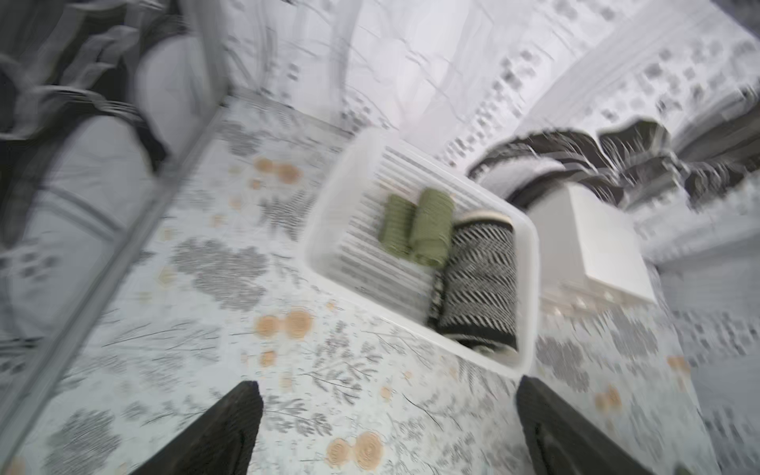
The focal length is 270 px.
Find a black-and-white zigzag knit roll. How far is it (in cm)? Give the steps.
Position in the image: (473, 304)
Endpoints: (434, 284), (516, 284)
Apparent size = 516 - 434 = 82 px
Actual size: about 12.6 cm
Depth = focal length * actual size / apparent size = 270 * 12.6 / 82 = 41.5 cm
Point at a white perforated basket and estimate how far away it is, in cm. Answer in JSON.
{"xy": [381, 167], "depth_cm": 47.3}
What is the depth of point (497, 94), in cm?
46.4
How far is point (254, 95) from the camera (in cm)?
51.9
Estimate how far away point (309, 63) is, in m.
0.470
